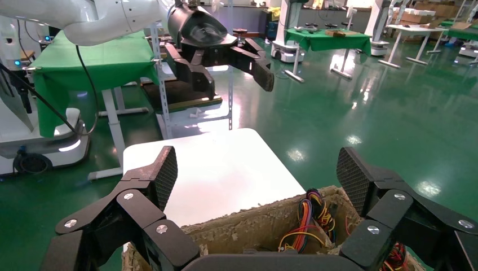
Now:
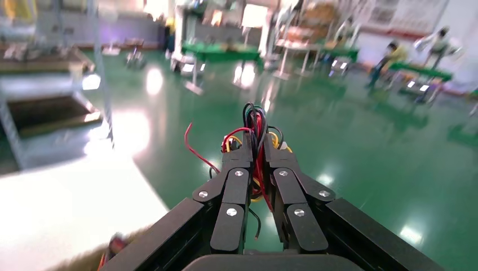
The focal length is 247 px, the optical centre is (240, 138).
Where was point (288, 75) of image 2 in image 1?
[398, 62]
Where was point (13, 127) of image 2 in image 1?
[166, 101]
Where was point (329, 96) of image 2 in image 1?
[453, 89]
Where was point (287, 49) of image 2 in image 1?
[400, 33]
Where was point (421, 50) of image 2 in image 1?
out of view
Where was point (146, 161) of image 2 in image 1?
hidden
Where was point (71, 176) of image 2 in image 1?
[219, 144]
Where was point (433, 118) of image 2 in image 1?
out of view
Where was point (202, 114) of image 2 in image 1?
[302, 101]
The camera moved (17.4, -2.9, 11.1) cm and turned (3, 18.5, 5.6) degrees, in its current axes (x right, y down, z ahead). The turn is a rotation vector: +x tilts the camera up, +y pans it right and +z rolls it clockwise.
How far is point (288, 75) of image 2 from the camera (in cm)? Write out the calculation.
Match in image 1: (398, 62)
Lens distortion: small
Corrected for the turn = (398, 62) rotated by (-3, -18.5, -5.6) degrees = (295, 75)
Shift in x = 295 - 288 = 7 px, too small to triangulate
Depth by eye ≈ 476.5 cm
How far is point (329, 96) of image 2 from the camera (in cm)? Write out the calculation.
Match in image 1: (453, 89)
Lens distortion: small
Corrected for the turn = (453, 89) rotated by (-3, -18.5, -5.6) degrees = (336, 97)
Shift in x = 336 - 329 = 7 px, too small to triangulate
Depth by eye ≈ 394.3 cm
